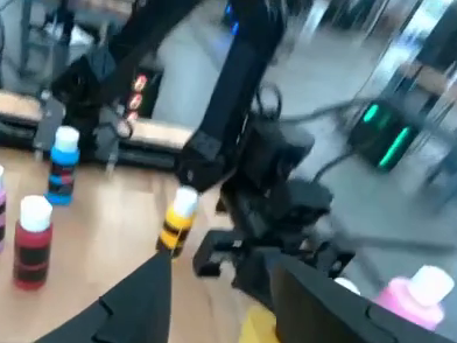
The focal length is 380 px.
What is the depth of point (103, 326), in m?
0.064
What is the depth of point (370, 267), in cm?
214.3
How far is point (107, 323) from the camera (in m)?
0.065
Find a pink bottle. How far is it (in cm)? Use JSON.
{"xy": [410, 296], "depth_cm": 31.5}
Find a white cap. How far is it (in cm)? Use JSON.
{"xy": [431, 282], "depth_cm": 30.6}
